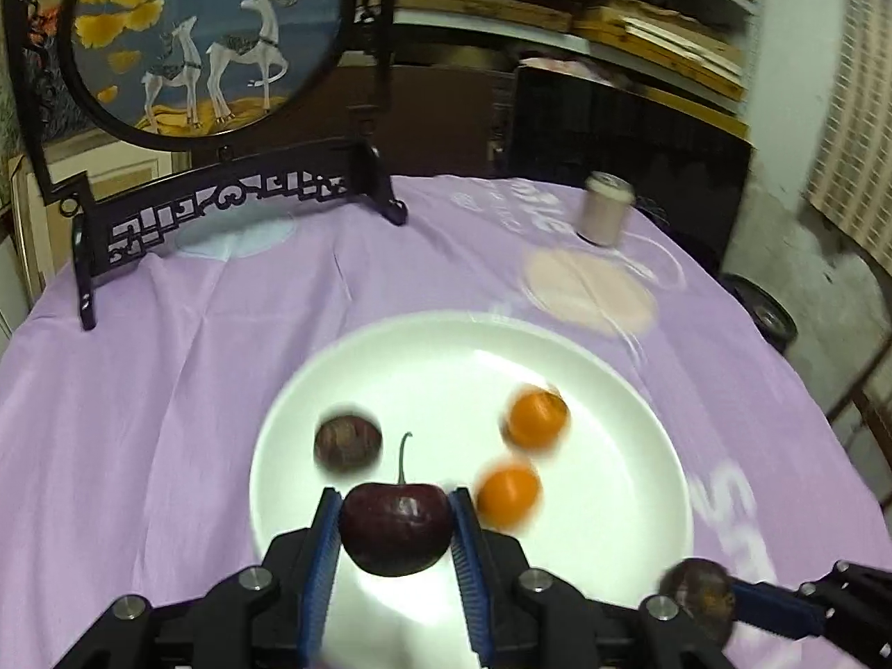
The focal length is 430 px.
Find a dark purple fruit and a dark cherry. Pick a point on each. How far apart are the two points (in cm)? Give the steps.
Dark purple fruit: pixel (349, 442), depth ≈ 23.4 cm
Dark cherry: pixel (394, 531), depth ≈ 10.3 cm
Difference in the image plane ≈ 2.6 cm
Depth difference = 23.4 − 10.3 = 13.1 cm
Distance = √(difference in the image plane² + depth difference²) = √(2.6² + 13.1²) = 13.4 cm
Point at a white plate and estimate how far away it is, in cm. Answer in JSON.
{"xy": [610, 524], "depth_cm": 22.8}
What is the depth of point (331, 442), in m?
0.234
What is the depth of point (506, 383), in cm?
29.7
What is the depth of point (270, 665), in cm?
6.3
